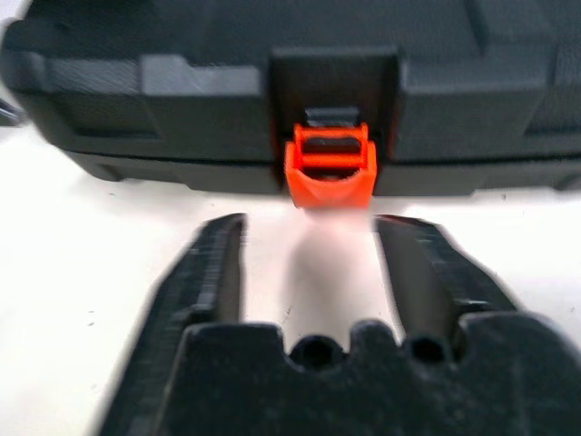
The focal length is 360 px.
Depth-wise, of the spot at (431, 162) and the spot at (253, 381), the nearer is the spot at (253, 381).
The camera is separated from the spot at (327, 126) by 116 mm.
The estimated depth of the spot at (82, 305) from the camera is 131 mm.
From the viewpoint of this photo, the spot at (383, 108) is 111 mm away.
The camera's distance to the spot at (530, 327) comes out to 59 mm.
